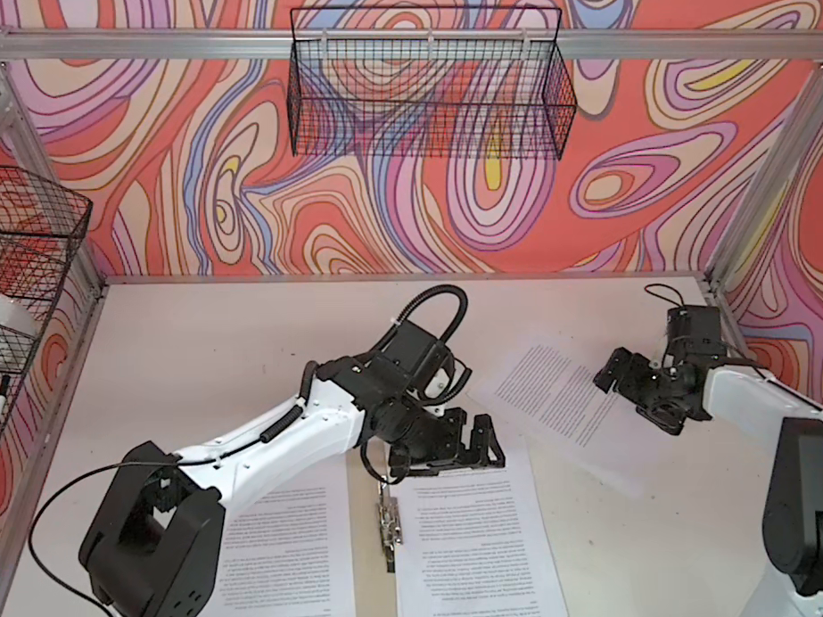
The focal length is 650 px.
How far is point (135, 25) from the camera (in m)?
0.915
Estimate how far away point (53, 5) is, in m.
0.889
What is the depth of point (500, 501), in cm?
94.2
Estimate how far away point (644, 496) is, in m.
0.956
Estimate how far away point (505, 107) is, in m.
1.044
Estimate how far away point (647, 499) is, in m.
0.955
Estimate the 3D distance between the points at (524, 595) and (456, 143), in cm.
70.4
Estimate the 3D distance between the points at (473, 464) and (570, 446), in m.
0.334
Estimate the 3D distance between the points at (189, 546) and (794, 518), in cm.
46.8
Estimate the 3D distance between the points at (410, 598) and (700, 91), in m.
0.869
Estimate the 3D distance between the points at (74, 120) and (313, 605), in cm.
80.8
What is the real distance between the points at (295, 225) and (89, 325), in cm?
43.0
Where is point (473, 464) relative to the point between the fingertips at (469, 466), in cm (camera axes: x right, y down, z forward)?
-0.8, -2.1, -9.7
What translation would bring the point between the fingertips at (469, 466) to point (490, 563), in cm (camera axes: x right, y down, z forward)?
3.6, 14.1, 5.0
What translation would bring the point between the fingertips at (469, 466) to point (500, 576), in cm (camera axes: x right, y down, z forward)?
4.7, 15.5, 3.9
